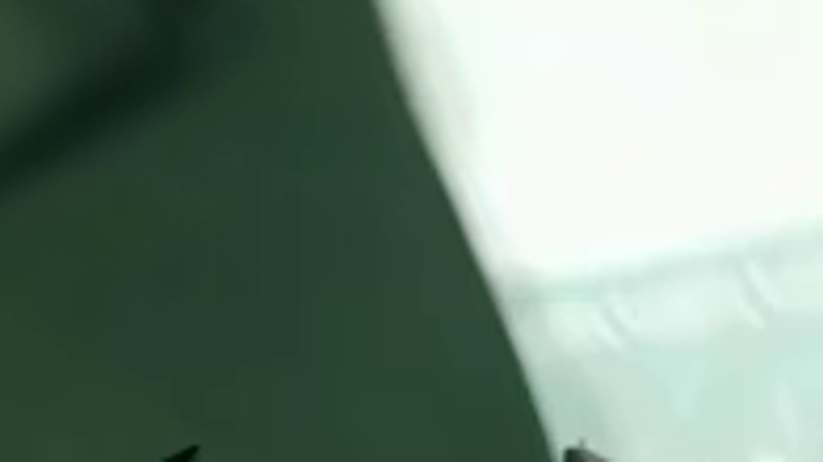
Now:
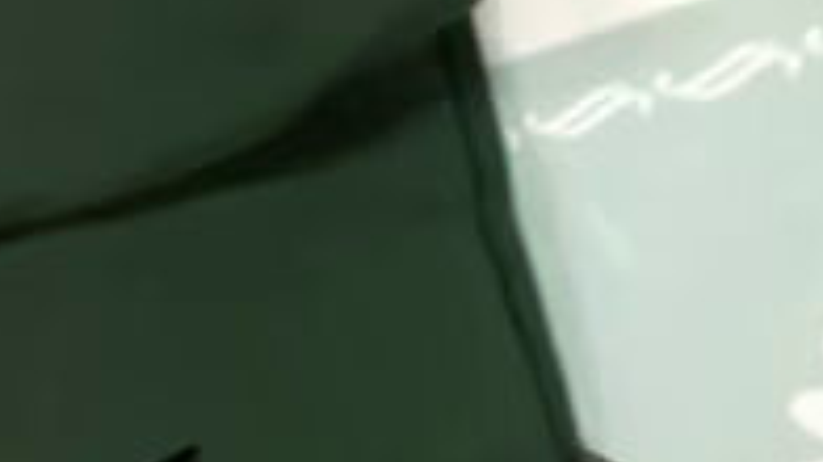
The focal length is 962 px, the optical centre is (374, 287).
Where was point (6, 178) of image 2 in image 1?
out of view
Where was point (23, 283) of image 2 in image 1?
out of view
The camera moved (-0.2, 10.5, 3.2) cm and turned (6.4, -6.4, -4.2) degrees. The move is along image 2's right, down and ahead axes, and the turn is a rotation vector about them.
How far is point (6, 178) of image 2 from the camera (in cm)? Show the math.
Same point in image 1: out of view, so can't triangulate
Depth: about 34.4 cm
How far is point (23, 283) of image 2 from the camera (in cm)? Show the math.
Same point in image 1: out of view, so can't triangulate
Depth: about 35.5 cm
